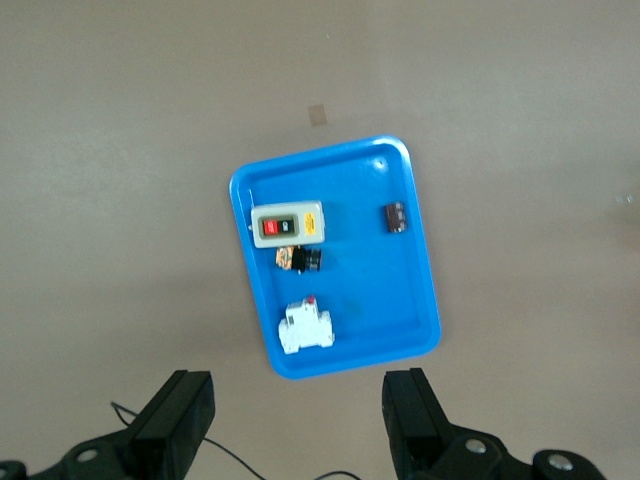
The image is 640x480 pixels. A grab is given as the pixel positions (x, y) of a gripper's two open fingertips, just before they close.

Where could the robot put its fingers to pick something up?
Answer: [[287, 196], [292, 249]]

